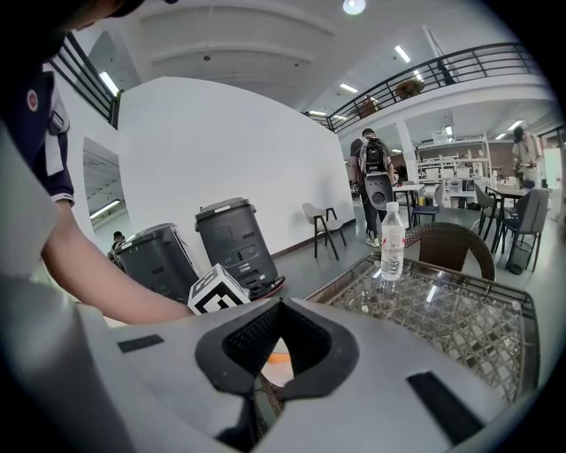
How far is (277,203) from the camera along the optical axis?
2010 mm

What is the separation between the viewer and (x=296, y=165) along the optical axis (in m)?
2.07

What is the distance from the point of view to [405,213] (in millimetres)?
2217

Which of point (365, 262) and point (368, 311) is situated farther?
point (365, 262)

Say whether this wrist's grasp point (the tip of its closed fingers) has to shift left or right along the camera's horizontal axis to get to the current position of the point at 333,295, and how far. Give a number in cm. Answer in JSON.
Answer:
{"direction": "right", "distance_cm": 16.6}

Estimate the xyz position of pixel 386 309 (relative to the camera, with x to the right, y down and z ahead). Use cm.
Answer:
(26.8, 20.6, 26.7)

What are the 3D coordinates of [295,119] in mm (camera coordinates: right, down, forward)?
(222, -1950, 1960)

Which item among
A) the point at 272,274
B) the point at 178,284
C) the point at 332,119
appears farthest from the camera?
the point at 332,119

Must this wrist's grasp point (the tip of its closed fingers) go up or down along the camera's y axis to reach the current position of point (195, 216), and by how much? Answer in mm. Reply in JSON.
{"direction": "up", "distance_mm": 174}

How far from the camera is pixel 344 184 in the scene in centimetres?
260.1

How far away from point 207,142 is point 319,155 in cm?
188.5

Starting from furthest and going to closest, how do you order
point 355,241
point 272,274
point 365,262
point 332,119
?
1. point 332,119
2. point 355,241
3. point 272,274
4. point 365,262

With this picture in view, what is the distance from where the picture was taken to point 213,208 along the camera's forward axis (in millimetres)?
1022

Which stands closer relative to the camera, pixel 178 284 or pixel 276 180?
pixel 178 284

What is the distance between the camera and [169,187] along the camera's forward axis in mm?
1332

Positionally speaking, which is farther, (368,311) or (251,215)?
(251,215)

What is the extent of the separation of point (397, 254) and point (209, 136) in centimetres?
218.0

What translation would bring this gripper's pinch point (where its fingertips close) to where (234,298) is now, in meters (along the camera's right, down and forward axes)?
(-0.057, 0.038, 0.054)

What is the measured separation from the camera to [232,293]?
0.16 meters

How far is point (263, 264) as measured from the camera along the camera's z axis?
127.4 cm

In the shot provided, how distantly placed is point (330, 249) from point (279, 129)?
2070 millimetres

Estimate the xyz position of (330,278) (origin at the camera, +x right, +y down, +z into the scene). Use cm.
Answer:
(49.9, 51.0, 133.0)

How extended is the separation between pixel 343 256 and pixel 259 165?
1723 millimetres

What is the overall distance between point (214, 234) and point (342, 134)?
5.15m

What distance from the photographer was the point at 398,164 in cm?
487.0

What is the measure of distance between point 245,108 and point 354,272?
8.034 feet

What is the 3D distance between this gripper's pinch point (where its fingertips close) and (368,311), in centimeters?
33.4
